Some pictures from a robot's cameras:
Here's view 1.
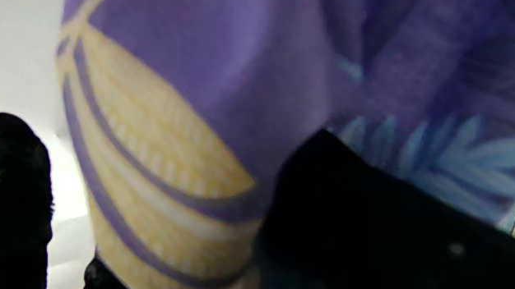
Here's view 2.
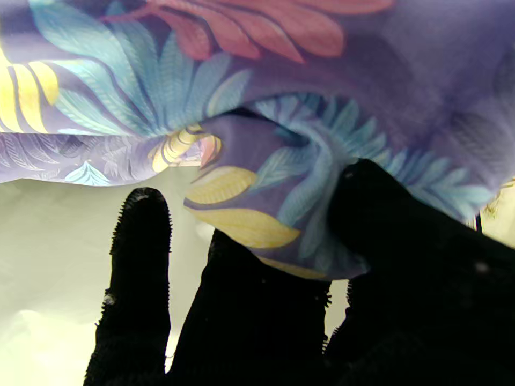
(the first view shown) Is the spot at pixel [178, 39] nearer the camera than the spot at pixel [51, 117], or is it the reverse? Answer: the spot at pixel [178, 39]
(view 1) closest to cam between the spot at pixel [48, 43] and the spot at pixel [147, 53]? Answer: the spot at pixel [147, 53]
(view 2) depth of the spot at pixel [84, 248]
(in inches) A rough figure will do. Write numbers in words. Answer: nineteen inches
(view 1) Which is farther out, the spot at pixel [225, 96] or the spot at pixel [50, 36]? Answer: the spot at pixel [50, 36]
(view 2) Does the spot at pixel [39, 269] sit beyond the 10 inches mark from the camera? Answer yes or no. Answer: yes
